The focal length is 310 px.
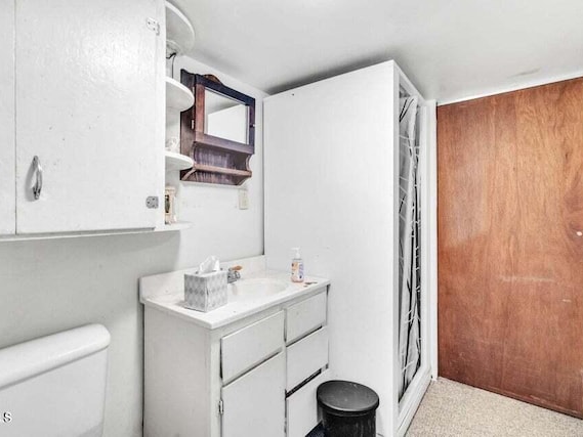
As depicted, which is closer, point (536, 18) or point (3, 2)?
point (3, 2)

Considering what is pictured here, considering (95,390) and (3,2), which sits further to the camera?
(95,390)

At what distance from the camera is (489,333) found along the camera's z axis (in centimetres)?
217

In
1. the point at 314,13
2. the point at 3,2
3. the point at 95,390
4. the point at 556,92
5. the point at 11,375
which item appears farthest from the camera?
the point at 556,92

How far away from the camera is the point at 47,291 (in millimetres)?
1163

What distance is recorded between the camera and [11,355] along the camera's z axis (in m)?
0.98

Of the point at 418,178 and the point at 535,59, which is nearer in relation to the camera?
the point at 535,59

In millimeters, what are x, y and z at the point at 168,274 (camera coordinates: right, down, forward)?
(-620, 283, 1523)

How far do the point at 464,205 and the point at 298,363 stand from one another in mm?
1626

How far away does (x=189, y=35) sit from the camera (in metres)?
1.36

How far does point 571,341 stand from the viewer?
6.36 ft

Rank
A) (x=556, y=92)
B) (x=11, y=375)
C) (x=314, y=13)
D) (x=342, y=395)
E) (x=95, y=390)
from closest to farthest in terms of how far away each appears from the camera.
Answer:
(x=11, y=375)
(x=95, y=390)
(x=314, y=13)
(x=342, y=395)
(x=556, y=92)

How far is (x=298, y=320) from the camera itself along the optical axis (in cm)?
159

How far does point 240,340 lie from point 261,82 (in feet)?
5.16

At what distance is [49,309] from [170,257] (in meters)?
0.53

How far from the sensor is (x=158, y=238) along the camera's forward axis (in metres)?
1.51

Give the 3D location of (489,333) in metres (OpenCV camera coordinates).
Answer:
(1.39, 0.81, 2.17)

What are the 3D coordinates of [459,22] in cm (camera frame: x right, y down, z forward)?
(75, -88, 138)

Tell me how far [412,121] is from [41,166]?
1.90 meters

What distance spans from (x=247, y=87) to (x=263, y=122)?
0.24 metres

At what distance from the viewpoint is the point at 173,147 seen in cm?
141

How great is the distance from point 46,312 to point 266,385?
3.13 ft

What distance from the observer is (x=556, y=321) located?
1.97 meters
